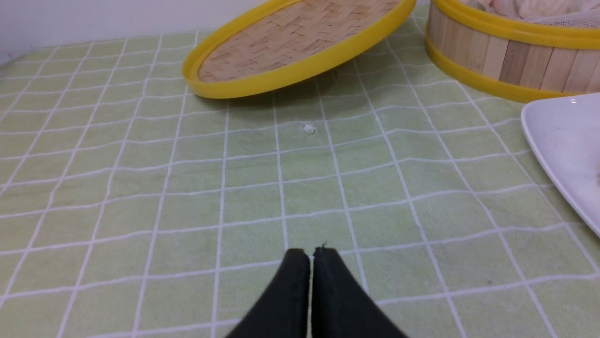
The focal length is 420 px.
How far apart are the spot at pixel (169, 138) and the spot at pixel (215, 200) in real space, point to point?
About 0.105 m
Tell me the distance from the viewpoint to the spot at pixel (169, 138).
About 0.405 m
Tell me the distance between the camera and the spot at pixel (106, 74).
About 0.516 m
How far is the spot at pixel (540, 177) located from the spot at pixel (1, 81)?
About 0.604 m
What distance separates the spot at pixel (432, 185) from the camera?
About 0.328 m
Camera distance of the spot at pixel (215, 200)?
About 0.337 m
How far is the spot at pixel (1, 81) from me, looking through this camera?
About 0.528 m
